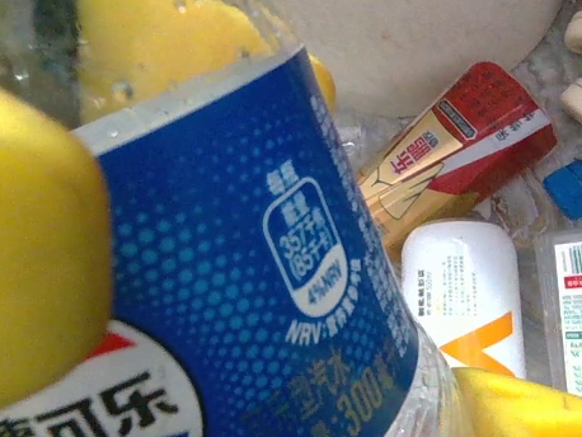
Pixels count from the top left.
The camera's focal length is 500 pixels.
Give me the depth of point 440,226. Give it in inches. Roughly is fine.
11
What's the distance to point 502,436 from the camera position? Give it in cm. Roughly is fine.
7
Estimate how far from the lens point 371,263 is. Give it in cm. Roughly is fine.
7
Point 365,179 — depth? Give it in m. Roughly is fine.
0.33
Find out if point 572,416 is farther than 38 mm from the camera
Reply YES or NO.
YES
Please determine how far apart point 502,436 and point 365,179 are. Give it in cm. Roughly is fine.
27
